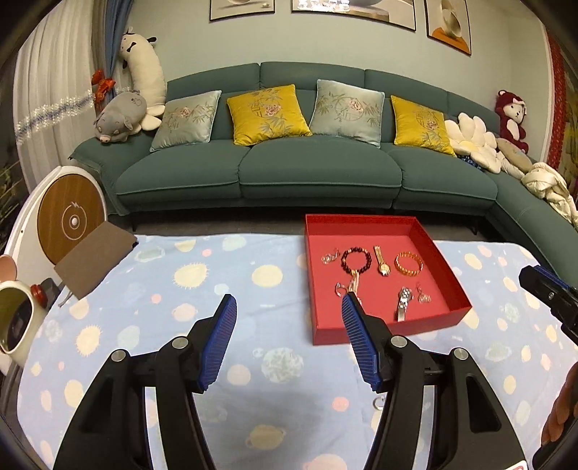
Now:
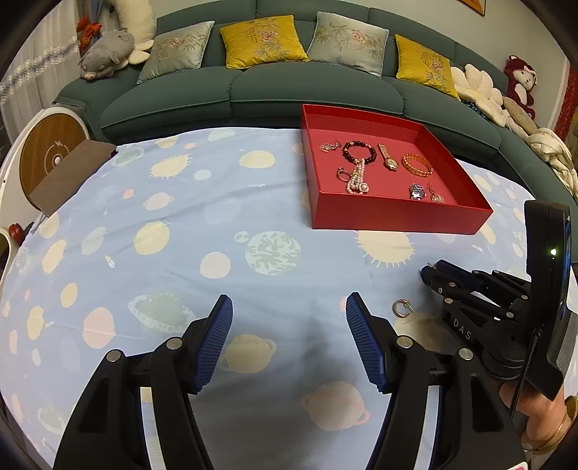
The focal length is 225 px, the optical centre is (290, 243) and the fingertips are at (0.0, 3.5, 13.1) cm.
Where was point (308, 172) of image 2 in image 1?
[310, 292]
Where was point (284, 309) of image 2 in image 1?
[291, 408]
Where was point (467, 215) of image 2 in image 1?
[448, 315]
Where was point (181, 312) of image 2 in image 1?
[215, 408]
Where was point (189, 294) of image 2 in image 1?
[221, 397]
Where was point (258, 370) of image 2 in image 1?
[273, 447]
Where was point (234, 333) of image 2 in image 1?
[255, 423]
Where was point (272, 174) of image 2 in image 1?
[280, 292]
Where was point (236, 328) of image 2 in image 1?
[256, 421]
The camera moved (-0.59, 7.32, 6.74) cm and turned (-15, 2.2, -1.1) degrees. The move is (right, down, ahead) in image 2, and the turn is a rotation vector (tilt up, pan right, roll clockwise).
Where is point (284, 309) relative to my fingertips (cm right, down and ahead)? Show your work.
Same point in image 1: (291, 408)
Lens distortion: too large to triangulate
Estimated depth ≈ 17.7 cm
Right of the camera ≈ -0.5 cm
Down from the camera ≈ 5.4 cm
Offset = (right, down, depth) − fingertips = (-0.5, 5.4, 17.7) − (0.0, 3.5, 13.1) = (-0.5, 1.9, 4.6) cm
Between the fingers? no
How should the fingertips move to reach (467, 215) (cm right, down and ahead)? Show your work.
Same point in image 1: (448, 315)
Lens distortion: too large to triangulate
Estimated depth ≈ 20.3 cm
Right of the camera ≈ 21.0 cm
Down from the camera ≈ -3.2 cm
Offset = (right, down, depth) − fingertips = (21.0, -3.2, 20.3) − (0.0, 3.5, 13.1) = (21.0, -6.7, 7.2) cm
Between the fingers? no
